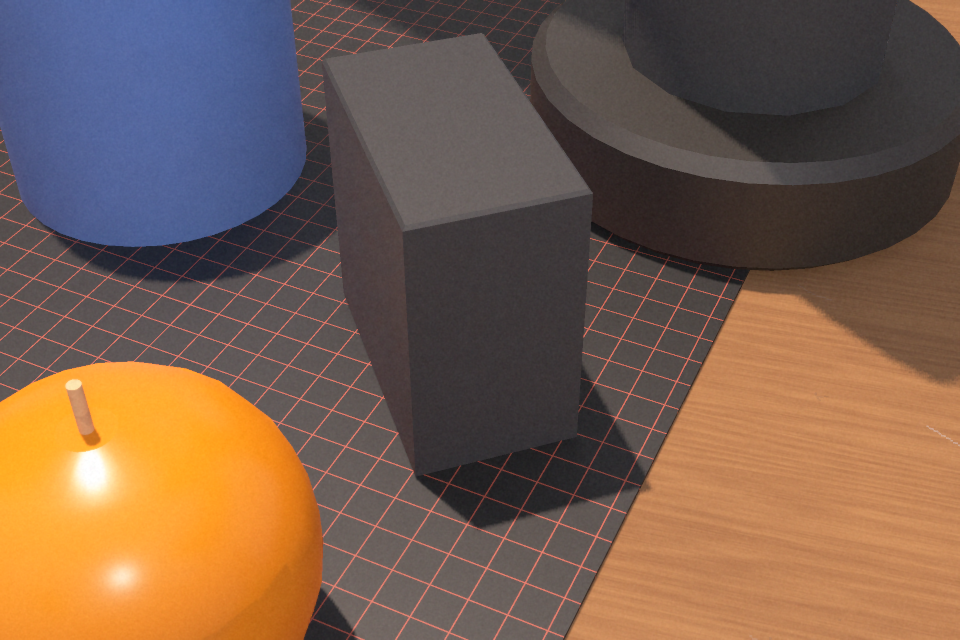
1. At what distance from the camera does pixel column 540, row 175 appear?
Estimated at 25.6 centimetres.
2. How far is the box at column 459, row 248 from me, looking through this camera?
Looks like 25.0 centimetres.
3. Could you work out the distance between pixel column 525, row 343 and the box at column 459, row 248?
I'd say 3.3 centimetres.
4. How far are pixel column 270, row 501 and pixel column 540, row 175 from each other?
The distance is about 8.6 centimetres.
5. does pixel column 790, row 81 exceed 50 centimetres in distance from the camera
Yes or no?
No
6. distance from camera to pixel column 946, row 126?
About 33.7 centimetres from the camera.
